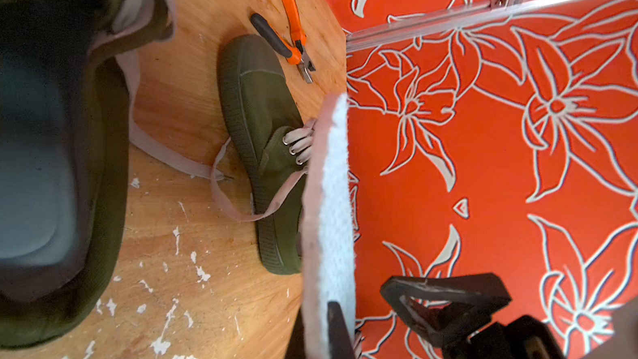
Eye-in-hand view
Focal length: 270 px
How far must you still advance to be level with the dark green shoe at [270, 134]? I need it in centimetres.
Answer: Approx. 19.7cm.
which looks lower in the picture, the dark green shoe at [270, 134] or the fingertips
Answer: The fingertips.
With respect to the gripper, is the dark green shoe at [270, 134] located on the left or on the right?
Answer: Left.
